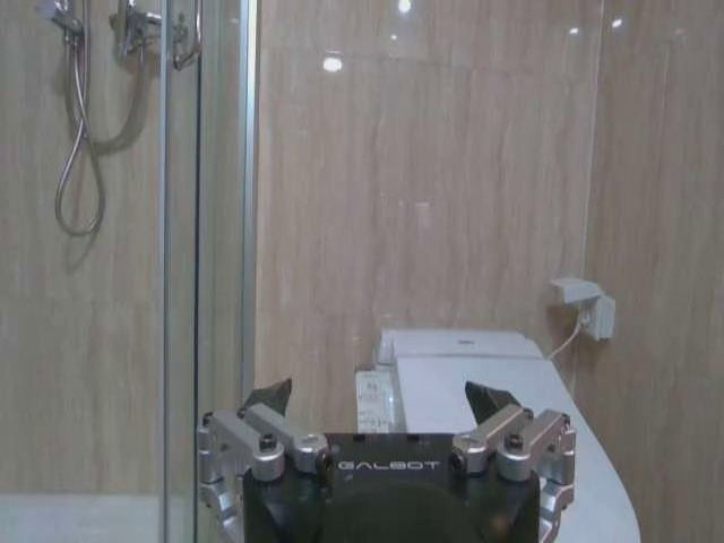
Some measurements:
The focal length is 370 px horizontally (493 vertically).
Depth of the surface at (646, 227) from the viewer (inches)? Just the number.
37.4

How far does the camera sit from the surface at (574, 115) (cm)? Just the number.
116.6

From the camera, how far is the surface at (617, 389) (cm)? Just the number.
102.9

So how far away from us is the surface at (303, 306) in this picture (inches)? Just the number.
43.9

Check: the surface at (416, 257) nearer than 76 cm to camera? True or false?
false

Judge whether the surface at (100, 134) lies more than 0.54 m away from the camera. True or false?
true

